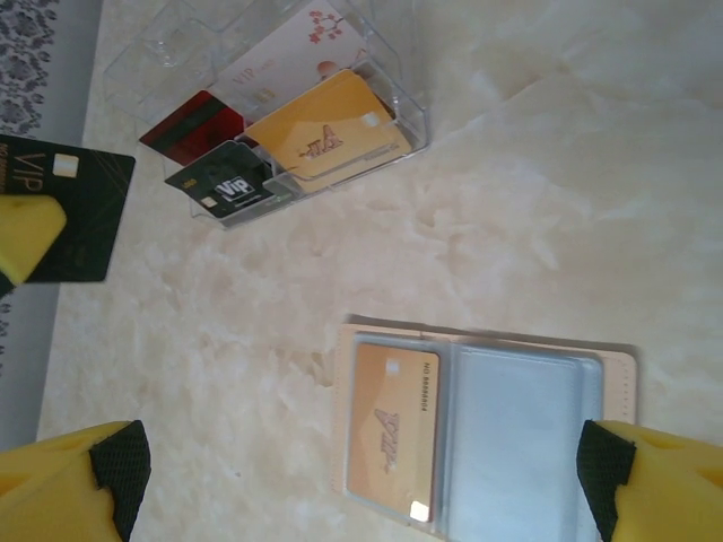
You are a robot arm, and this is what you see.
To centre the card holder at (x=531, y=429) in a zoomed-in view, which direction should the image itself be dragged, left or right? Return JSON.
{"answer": "left"}
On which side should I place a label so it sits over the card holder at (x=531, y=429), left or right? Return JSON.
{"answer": "right"}
